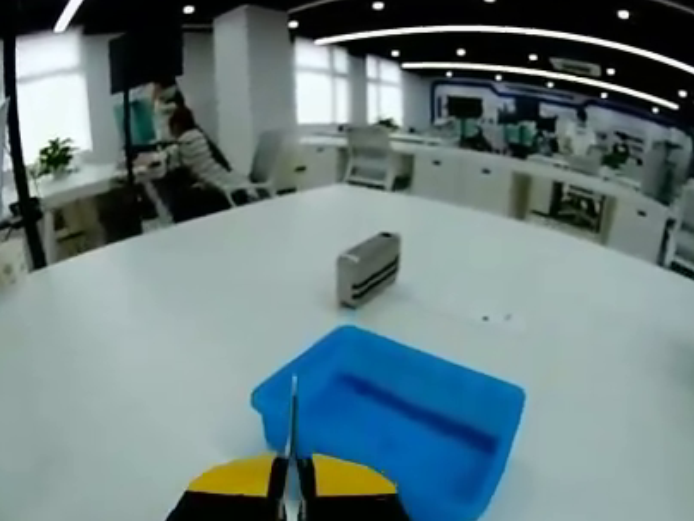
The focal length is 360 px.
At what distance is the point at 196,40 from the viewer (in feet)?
13.49

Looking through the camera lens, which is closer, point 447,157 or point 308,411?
point 308,411

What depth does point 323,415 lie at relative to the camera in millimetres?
278

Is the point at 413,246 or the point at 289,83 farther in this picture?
the point at 289,83

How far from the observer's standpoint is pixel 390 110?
5843 mm

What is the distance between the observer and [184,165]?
2.10 m

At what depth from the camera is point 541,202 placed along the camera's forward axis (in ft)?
13.00

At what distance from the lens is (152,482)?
0.20m

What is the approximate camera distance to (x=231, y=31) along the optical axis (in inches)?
143.90

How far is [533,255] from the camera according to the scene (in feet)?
2.17

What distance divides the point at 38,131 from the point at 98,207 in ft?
6.77

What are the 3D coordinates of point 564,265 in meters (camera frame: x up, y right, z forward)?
(-0.004, 0.430, 0.623)

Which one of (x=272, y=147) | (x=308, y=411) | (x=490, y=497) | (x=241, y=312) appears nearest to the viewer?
(x=490, y=497)

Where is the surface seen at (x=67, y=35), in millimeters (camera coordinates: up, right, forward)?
(2854, -3181, 2771)

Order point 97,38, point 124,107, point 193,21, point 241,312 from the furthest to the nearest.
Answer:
point 193,21
point 97,38
point 124,107
point 241,312

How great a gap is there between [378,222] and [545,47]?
5.57m

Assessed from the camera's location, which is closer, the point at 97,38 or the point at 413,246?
the point at 413,246

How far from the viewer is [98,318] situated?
387mm

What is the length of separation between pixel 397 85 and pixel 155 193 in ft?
16.34

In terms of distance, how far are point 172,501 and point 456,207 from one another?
3.126ft

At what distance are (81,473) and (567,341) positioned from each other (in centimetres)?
52.2

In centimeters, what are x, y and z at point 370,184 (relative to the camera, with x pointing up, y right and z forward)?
(64.3, 20.7, 306.4)

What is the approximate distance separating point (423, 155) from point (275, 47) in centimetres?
261.5
